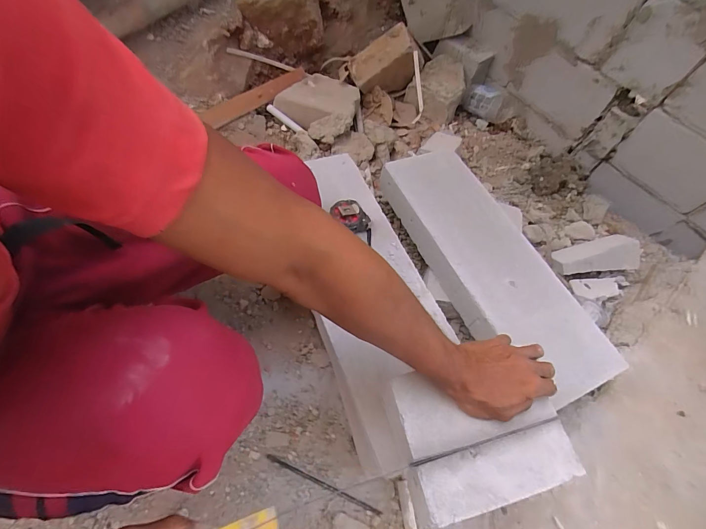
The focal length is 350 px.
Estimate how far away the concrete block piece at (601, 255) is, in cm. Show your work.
Opposite edges: (550, 258), (641, 250)
Physical span ≈ 23.6 cm
Apparent span = √((641 - 550)² + (258 - 250)²) = 91 px
Depth = focal length · physical span / apparent span = 350 · 23.6 / 91 = 90.8 cm
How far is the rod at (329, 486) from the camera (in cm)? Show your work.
Opposite edges: (266, 454), (381, 514)
Physical span ≈ 21.3 cm
Apparent span = √((381 - 266)² + (514 - 454)²) = 130 px
Depth = focal length · physical span / apparent span = 350 · 21.3 / 130 = 57.3 cm
